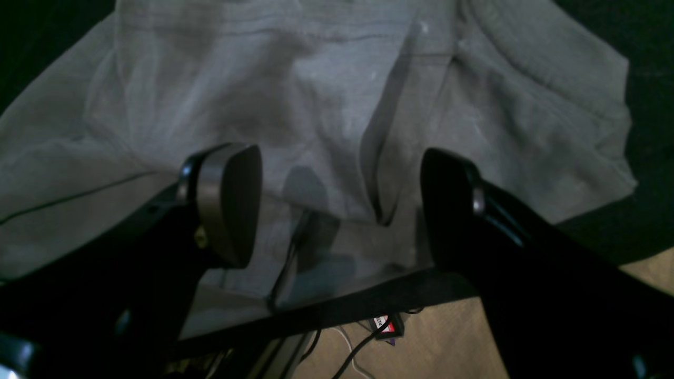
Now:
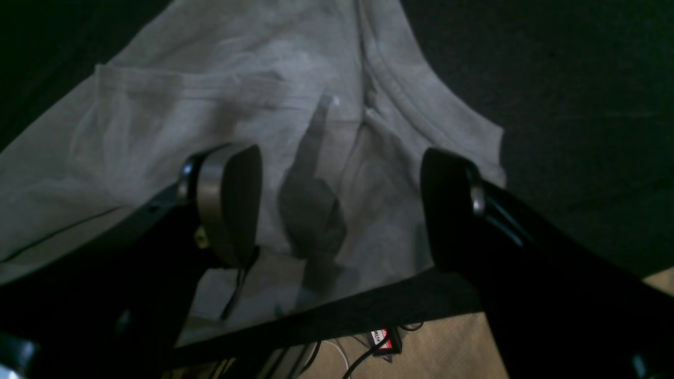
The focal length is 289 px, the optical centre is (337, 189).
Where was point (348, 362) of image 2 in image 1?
[351, 346]
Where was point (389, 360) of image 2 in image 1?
[392, 343]
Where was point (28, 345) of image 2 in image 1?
on the gripper
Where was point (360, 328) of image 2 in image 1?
[353, 317]
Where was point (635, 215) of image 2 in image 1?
[648, 186]
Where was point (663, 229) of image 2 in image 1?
out of view
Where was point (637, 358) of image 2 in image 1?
on the gripper
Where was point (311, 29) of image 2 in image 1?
out of view
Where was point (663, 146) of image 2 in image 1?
out of view
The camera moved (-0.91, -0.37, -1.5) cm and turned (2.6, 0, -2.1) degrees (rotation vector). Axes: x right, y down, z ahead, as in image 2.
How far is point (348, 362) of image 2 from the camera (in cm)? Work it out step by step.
Same point in image 1: (351, 346)
Lens distortion: small
With the camera's turn undone = (351, 346) rotated by (-2.6, 0, 2.1) degrees = (345, 364)
Disparity in x = 345 - 348 = -3 px, too small to triangulate
Depth ~ 99.1 cm
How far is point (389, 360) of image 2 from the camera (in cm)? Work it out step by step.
Same point in image 1: (392, 343)
Lens distortion: small
With the camera's turn undone = (392, 343) rotated by (-2.6, 0, 2.1) degrees = (387, 362)
Disparity in x = 387 - 389 = -2 px, too small to triangulate
Depth ~ 95.4 cm
